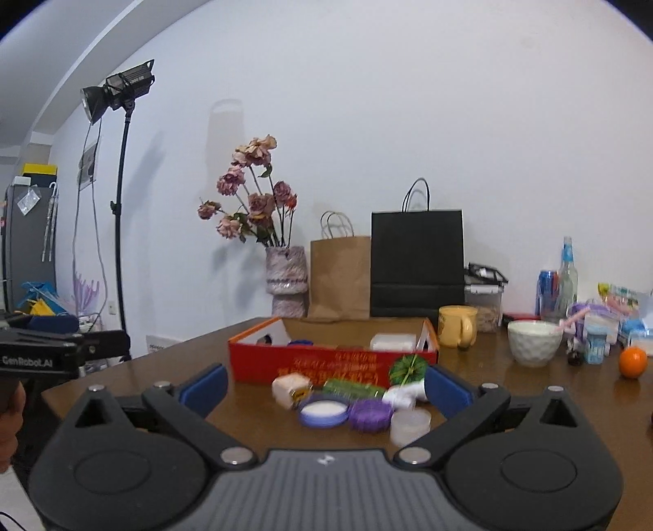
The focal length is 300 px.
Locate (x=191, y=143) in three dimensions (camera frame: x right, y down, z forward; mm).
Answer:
(-610, -674, 1138)

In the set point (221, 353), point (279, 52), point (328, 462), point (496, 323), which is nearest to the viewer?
point (328, 462)

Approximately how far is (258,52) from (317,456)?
1439mm

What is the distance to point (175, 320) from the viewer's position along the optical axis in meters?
1.277

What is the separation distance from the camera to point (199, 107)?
110.7cm

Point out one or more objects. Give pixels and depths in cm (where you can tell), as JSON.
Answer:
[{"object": "red cardboard box", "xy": [327, 364], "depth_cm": 43.1}, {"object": "green bottle", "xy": [353, 388], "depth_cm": 38.9}, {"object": "light stand", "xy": [118, 204], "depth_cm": 87.8}, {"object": "white container", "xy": [393, 342]}, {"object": "clear cup", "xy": [409, 425]}, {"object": "blue-rimmed lid", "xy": [323, 411], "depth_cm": 35.9}]

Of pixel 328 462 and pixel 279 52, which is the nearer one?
pixel 328 462

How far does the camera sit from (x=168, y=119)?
1184mm

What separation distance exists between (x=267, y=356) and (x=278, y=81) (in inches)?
41.58

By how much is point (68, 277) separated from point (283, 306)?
213.6 centimetres

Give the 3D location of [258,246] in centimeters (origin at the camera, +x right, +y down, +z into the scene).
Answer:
(-24.8, -17.3, 106.3)

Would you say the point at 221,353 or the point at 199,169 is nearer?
the point at 221,353

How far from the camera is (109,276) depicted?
1.484m

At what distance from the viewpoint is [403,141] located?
833 millimetres

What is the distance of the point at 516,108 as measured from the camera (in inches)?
26.68

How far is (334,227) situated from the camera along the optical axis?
0.947m

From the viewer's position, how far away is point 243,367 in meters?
0.467

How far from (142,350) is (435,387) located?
169.7 centimetres
